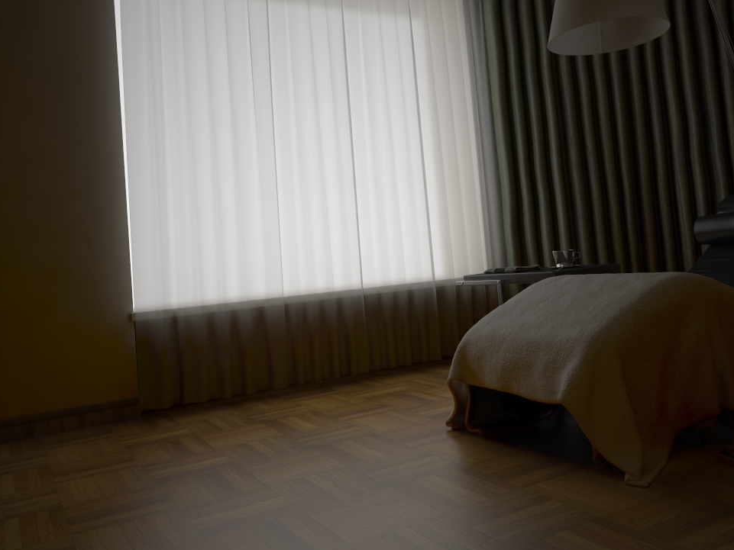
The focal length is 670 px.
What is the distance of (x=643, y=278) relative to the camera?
83.9 inches

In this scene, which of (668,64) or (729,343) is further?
(668,64)

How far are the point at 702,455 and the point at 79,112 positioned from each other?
2790 mm

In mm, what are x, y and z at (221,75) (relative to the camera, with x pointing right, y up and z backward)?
(-717, 984, -3271)

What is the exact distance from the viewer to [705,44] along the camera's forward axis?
3.66 meters

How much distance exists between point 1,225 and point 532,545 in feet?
8.16

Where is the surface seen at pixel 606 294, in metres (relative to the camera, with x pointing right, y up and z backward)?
(0.75, -0.06, -2.12)

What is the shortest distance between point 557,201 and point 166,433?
8.05ft

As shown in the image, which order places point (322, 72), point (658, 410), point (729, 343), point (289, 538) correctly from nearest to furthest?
1. point (289, 538)
2. point (658, 410)
3. point (729, 343)
4. point (322, 72)

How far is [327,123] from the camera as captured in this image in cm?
355

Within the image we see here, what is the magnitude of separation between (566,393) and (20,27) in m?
2.71

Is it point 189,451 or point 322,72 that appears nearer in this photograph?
point 189,451

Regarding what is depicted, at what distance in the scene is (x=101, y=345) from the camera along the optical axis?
3064mm

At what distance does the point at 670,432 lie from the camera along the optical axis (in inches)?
78.5

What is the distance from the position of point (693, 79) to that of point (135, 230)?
10.1 ft

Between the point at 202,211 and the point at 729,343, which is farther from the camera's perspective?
the point at 202,211

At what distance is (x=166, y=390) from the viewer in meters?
3.09

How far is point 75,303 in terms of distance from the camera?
301 cm

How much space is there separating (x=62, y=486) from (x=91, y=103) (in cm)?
171

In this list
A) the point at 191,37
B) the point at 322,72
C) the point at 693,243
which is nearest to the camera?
the point at 191,37

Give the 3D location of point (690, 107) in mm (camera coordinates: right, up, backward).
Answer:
(1818, 937, -3702)

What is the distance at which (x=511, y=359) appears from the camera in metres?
2.12

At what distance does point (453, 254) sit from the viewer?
3931mm
